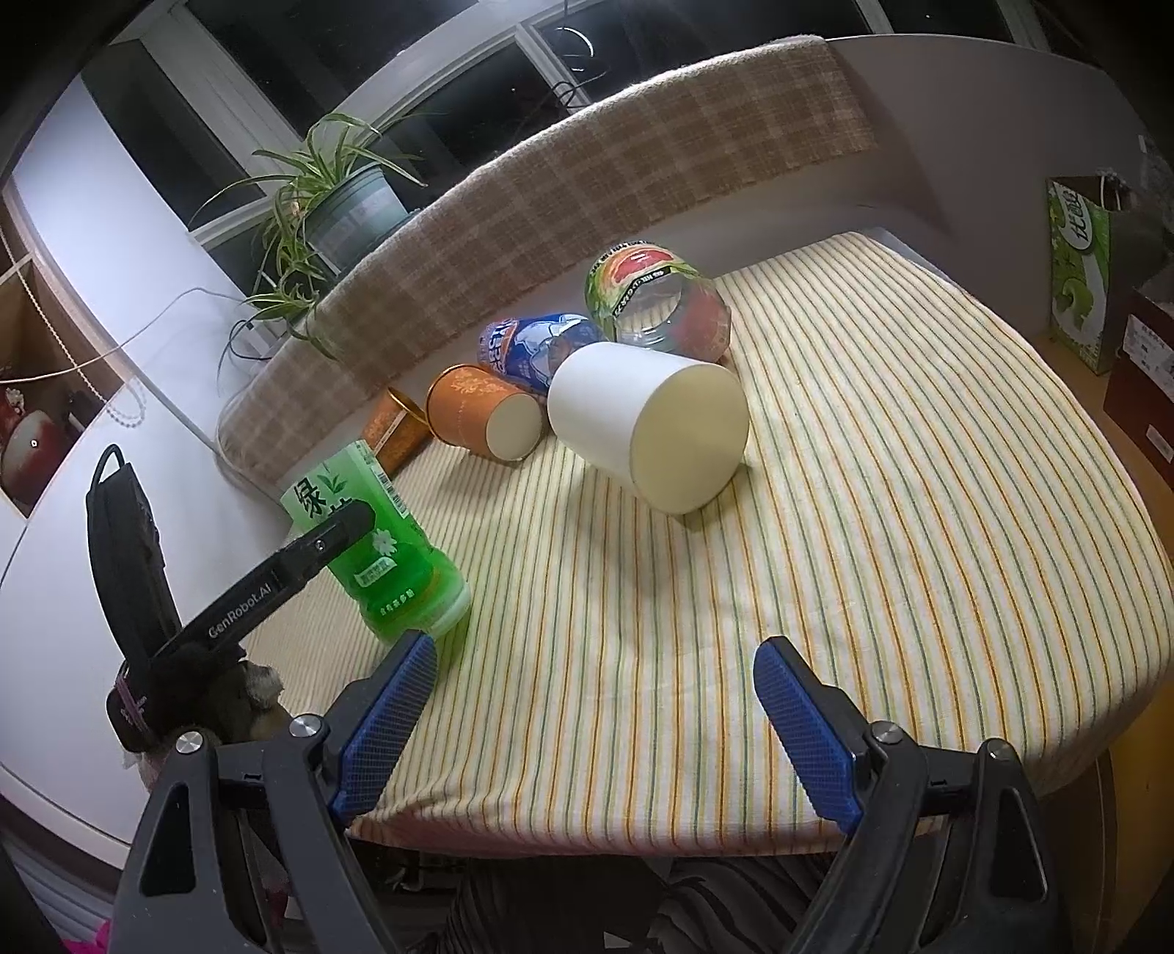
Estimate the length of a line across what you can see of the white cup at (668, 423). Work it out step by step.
Actual span ≈ 10.9 cm
Edges: (569, 355), (736, 470)
Apparent span = √((736 - 569)² + (470 - 355)²) = 203 px
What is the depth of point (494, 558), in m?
0.285
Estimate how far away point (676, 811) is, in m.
0.141
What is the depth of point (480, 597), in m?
0.270
